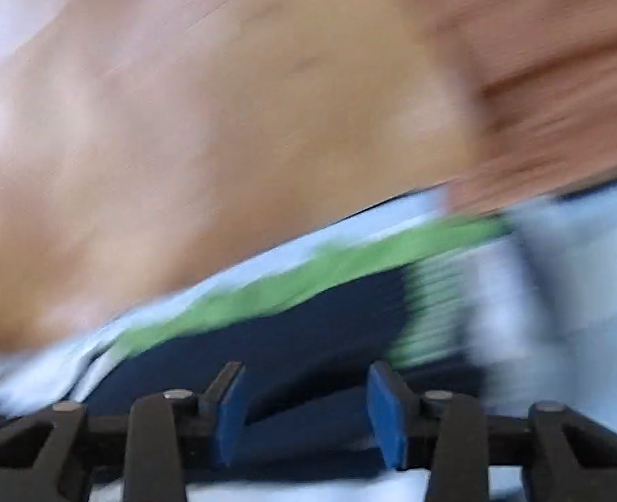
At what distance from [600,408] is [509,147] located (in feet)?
0.640

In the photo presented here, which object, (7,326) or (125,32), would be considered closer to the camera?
(125,32)

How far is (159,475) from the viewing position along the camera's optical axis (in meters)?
0.065

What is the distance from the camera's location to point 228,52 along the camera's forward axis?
1.105ft

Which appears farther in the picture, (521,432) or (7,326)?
(7,326)

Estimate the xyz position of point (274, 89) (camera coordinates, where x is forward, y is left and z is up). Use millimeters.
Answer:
(343, 24, 114)

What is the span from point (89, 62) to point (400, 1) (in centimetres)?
24.5

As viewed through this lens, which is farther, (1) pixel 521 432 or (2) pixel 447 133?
(2) pixel 447 133

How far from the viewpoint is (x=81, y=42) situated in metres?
0.351

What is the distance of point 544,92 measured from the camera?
29.1 centimetres

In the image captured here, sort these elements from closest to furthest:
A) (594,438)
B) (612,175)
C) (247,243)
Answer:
1. (594,438)
2. (612,175)
3. (247,243)

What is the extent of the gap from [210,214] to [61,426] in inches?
13.50

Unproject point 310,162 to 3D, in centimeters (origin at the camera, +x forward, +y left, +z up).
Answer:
(36.6, -0.2, 6.5)

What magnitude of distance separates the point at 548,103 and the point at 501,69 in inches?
1.51

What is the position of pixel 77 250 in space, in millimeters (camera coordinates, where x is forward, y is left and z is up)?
(470, 233, 2)

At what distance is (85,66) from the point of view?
36.1cm

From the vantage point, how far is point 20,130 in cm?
40.3

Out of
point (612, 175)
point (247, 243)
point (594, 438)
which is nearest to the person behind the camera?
point (594, 438)

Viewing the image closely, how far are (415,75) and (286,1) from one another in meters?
0.099

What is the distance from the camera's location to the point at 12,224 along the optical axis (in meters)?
0.469

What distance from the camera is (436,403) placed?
94 mm

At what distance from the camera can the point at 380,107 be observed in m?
0.328

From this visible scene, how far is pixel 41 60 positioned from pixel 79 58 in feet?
0.132
